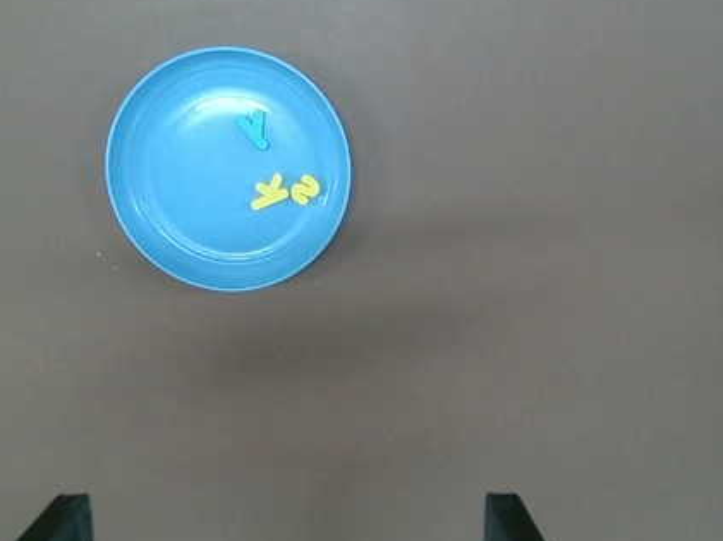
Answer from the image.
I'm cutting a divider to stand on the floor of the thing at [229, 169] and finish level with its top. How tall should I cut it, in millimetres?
~14 mm

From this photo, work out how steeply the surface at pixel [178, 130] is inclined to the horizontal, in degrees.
~2 degrees

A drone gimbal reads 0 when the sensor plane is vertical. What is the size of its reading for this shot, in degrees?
~75 degrees

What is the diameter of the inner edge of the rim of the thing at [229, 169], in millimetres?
~186 mm

